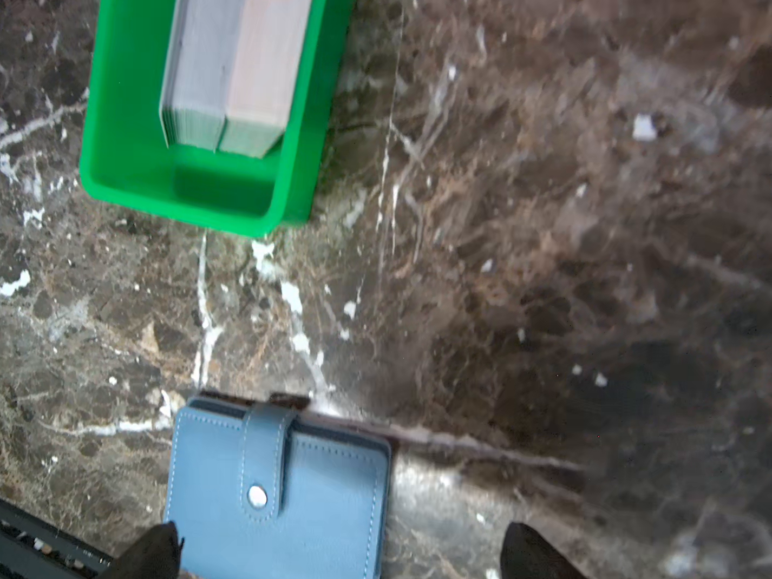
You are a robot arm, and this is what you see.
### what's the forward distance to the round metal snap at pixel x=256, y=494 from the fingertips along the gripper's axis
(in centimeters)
Approx. 5.1 centimeters.

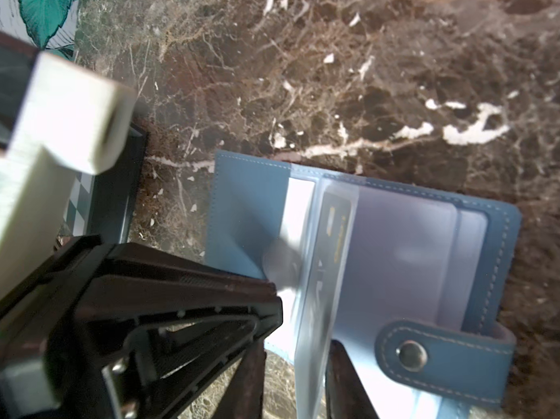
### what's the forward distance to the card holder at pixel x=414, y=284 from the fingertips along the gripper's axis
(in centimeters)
Approx. 2.3 centimeters.

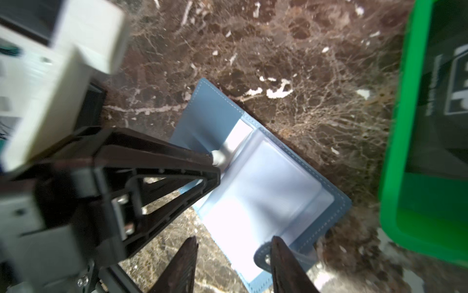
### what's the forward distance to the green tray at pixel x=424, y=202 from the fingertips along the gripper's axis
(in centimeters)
Approx. 1.0 centimeters.

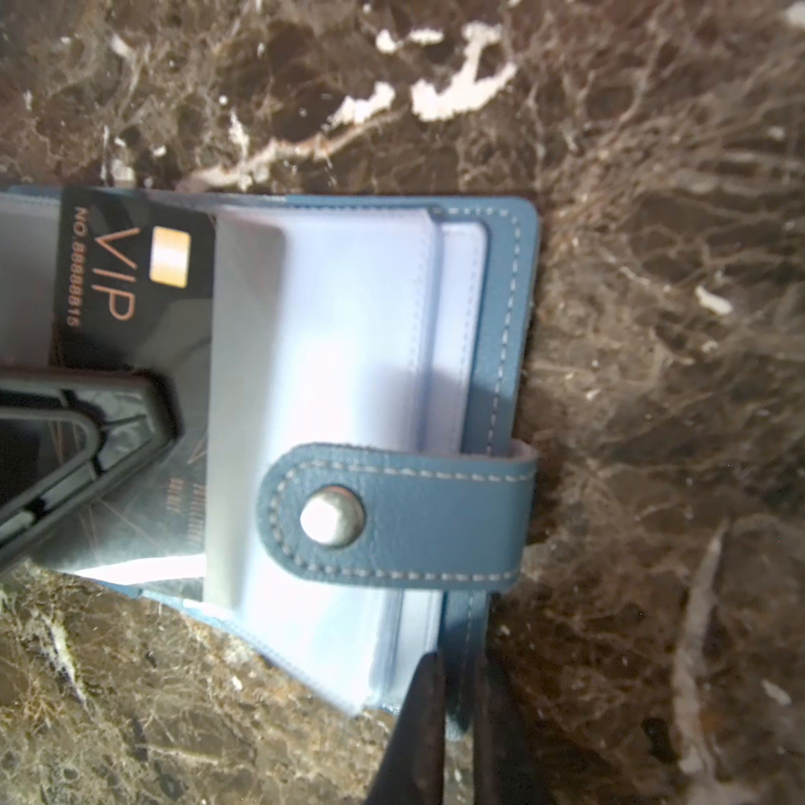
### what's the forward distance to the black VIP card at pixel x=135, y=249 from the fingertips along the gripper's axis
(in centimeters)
Approx. 4.4 centimeters.

